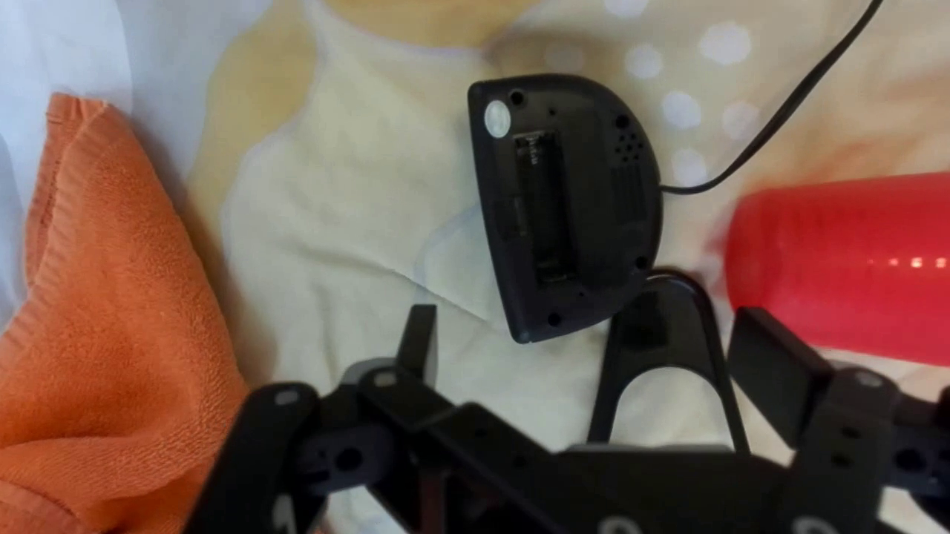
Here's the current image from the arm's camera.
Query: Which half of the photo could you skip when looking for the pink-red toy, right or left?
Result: left
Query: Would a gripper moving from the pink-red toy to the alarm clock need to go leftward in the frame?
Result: yes
